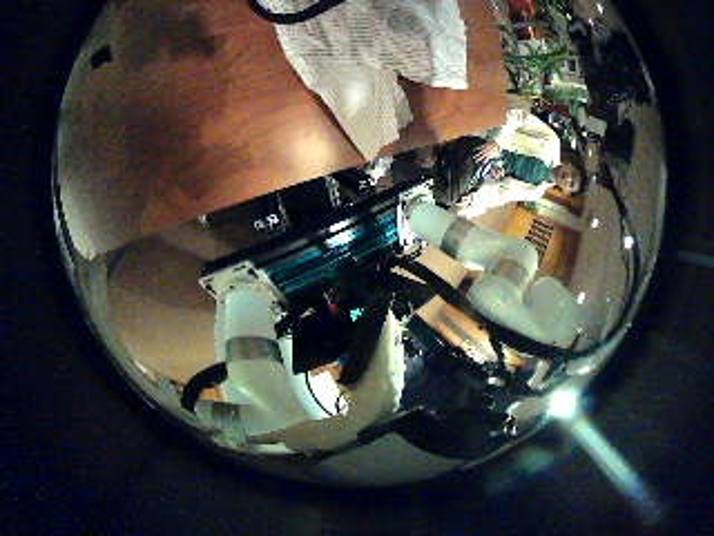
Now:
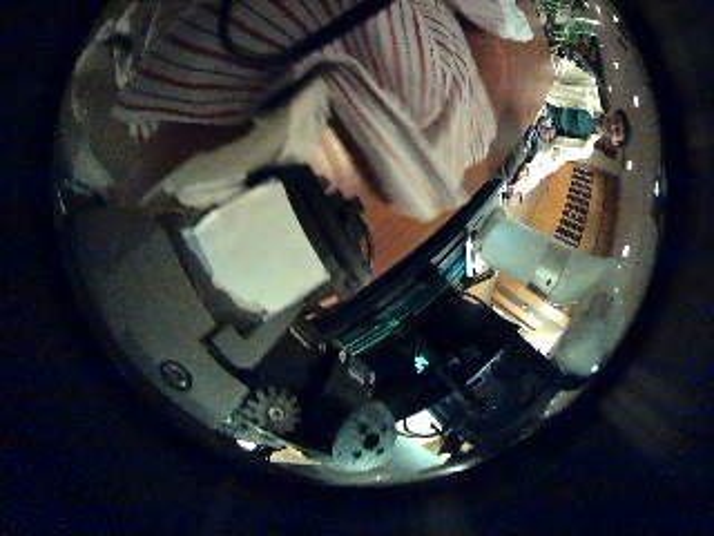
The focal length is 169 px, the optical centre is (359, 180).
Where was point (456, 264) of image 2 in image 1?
[390, 225]
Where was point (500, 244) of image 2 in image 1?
[421, 215]
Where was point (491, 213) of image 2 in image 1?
[419, 195]
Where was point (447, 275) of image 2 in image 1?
[381, 232]
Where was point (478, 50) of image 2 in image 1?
[409, 91]
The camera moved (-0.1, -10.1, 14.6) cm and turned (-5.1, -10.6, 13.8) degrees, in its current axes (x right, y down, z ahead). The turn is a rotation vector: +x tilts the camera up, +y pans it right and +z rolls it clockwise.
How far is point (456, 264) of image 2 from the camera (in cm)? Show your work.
In image 1: (390, 225)
Lens distortion: too large to triangulate
Estimated depth ~ 25.2 cm
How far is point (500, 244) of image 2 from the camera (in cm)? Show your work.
In image 1: (421, 215)
Lens distortion: too large to triangulate
Estimated depth ~ 21.4 cm
